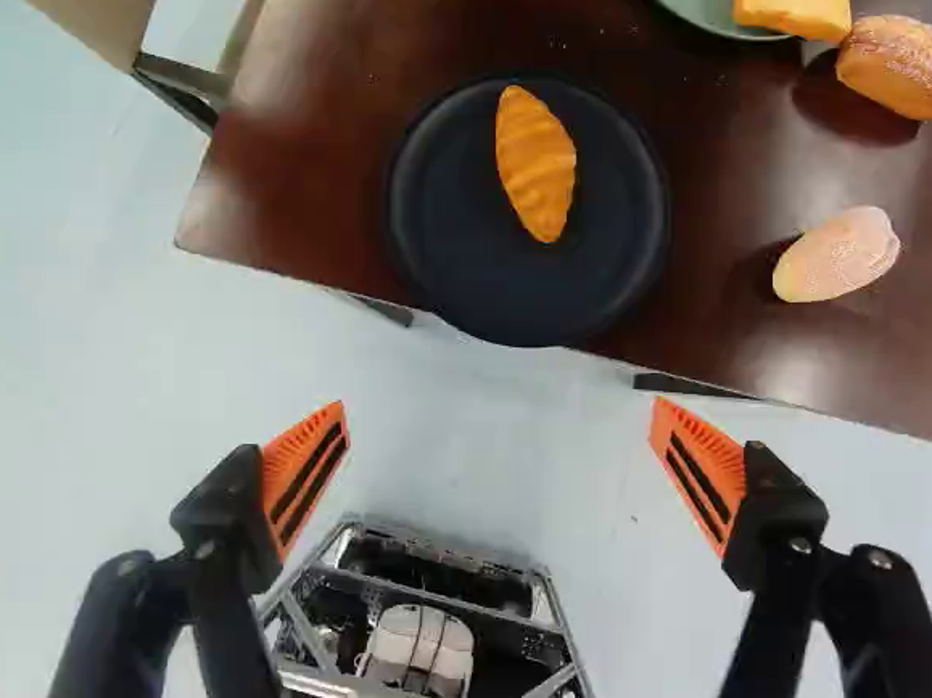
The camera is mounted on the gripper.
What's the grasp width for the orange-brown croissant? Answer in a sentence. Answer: The orange-brown croissant has a width of 6.3 cm.
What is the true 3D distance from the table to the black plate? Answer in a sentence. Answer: distance from the table to the black plate is roughly 16.3 cm
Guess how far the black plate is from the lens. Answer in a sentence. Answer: The depth at the black plate is 33.6 cm.
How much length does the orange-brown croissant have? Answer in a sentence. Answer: A ruler laid along the orange-brown croissant would read about 11.6 cm.
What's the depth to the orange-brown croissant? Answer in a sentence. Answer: From the lens, the orange-brown croissant is about 30.4 cm away.
